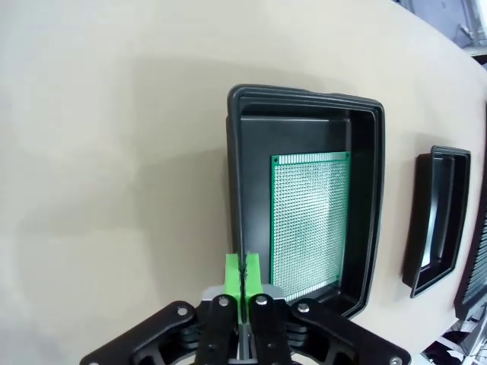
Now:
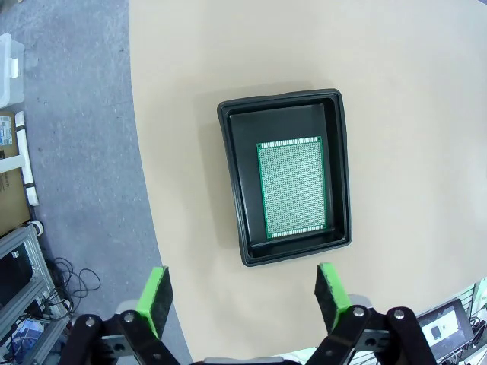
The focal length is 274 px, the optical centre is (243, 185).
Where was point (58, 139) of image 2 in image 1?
out of view
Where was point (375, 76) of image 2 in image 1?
[92, 140]
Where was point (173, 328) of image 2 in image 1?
out of view
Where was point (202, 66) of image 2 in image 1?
out of view
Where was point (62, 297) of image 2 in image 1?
out of view
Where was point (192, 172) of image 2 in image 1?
out of view
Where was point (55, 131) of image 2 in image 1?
out of view
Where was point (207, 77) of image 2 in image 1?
out of view
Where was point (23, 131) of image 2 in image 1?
out of view
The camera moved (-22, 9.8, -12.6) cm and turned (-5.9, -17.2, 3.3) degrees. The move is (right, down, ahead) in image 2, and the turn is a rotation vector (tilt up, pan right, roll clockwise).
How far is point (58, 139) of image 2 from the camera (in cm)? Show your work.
Match in image 1: out of view, so can't triangulate
Estimated depth ≈ 108.2 cm
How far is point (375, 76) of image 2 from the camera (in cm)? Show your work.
Match in image 1: (92, 140)
Lens distortion: too large to triangulate
Estimated depth ≈ 30.7 cm
